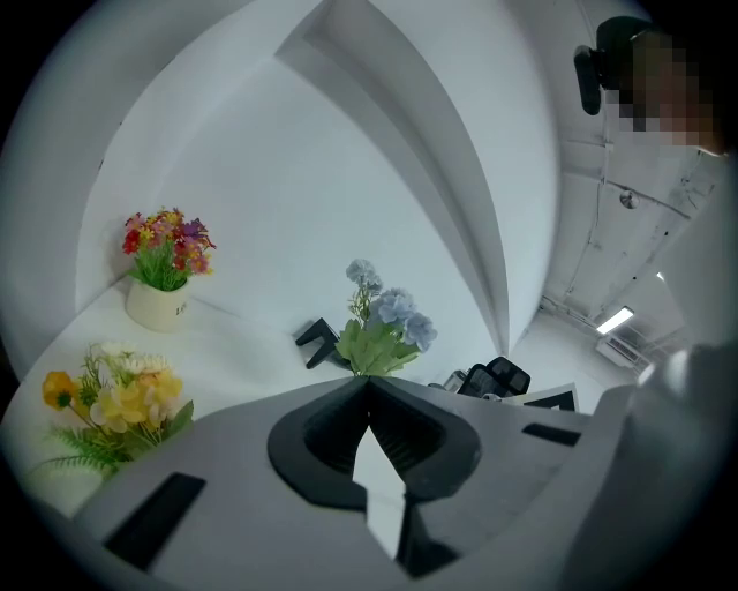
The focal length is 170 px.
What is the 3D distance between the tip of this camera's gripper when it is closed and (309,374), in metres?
0.355

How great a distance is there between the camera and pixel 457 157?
412 millimetres

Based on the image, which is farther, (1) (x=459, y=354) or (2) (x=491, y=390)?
(1) (x=459, y=354)

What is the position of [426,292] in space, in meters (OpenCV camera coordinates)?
(0.253, 0.003, 0.734)

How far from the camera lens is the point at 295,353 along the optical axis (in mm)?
428

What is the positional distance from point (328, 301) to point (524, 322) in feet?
11.363

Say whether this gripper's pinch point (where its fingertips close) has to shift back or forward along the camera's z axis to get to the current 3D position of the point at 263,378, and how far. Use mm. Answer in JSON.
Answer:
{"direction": "forward", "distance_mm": 182}

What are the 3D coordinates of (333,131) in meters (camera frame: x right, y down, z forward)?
(-0.079, -0.377, 0.318)

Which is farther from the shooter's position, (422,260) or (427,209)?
(422,260)

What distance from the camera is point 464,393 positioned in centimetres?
114.7

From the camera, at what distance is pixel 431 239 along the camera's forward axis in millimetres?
622

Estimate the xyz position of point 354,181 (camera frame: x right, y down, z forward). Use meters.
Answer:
(-0.034, -0.280, 0.399)

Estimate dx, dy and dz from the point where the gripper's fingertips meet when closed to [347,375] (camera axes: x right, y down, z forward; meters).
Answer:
(-0.069, 0.200, 0.384)

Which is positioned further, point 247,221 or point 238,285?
point 238,285

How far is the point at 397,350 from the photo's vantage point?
20.9 centimetres

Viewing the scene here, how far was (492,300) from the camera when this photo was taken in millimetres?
1280

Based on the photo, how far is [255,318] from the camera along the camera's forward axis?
1.350ft

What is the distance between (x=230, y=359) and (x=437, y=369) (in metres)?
1.373

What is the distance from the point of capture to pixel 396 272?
1.958 ft

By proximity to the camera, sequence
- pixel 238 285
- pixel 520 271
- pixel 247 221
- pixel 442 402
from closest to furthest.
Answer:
pixel 442 402, pixel 247 221, pixel 238 285, pixel 520 271

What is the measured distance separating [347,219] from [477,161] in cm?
40.8

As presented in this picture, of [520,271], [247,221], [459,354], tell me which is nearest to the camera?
[247,221]

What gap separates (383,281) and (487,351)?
240.2cm

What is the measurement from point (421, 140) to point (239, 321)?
731 mm

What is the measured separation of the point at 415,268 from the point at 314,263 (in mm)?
379

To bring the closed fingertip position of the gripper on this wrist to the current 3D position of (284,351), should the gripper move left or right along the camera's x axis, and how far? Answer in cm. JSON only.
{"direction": "left", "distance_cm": 22.0}

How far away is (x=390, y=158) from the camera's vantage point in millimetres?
414
